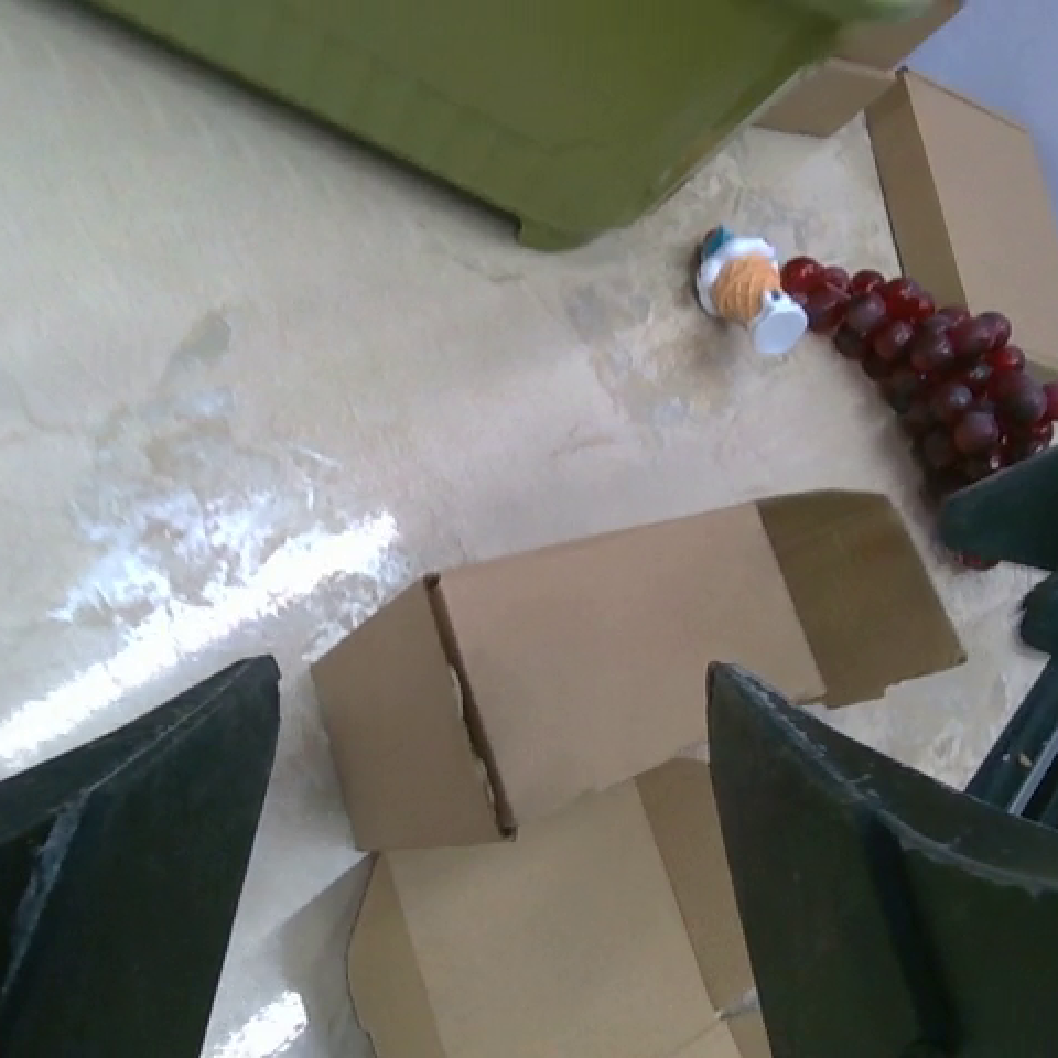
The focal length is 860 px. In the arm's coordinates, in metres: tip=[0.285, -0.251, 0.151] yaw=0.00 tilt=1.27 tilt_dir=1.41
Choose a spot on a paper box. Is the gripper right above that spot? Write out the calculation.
Paper box: at (583, 937)
Where the gripper would land: (301, 771)
Error right in the image ≈ 0.101 m
Error up in the image ≈ -0.049 m
Image right, in the arm's axes = (cos(yaw), sin(yaw)) = (cos(0.00), sin(0.00)) = (1.000, 0.000)
Image up, in the arm's axes = (-sin(yaw), cos(yaw)) = (0.000, 1.000)
Move = error right × image right + error up × image up = 0.101 × (1.000, 0.000) + (-0.049) × (0.000, 1.000) = (0.101, -0.049) m
Goal = tip + move = (0.285, -0.251) + (0.101, -0.049) = (0.386, -0.300) m
Length of the move = √(0.101² + (-0.049)²) = 0.112 m
Lined up (within 0.02 m)? 0.112 ≥ 0.02, so no
